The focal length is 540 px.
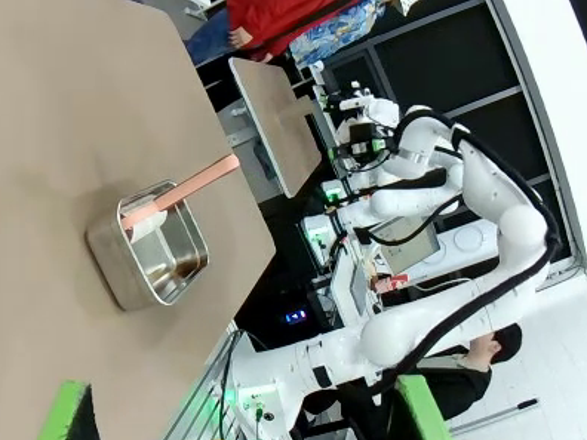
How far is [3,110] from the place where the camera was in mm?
491

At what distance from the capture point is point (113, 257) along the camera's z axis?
54.6cm

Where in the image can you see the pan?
(151,245)

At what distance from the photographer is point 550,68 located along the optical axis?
410.7 cm

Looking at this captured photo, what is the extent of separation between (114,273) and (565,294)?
4.75 metres

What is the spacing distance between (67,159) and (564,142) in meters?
4.55

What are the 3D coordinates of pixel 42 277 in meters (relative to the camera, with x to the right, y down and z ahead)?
(-0.235, 0.053, 0.466)

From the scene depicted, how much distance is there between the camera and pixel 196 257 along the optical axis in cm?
70.8

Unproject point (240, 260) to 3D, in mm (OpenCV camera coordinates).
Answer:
(-96, 73, 978)

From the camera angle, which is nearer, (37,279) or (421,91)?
(37,279)

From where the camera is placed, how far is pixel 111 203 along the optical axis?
0.64m

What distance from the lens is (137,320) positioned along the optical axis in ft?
1.95

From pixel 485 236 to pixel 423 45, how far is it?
1734mm

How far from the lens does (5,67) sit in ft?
1.69

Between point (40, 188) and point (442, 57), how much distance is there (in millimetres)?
4465

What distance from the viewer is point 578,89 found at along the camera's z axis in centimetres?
411.8

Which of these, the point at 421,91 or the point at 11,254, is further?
the point at 421,91

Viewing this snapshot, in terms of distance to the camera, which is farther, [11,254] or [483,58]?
[483,58]
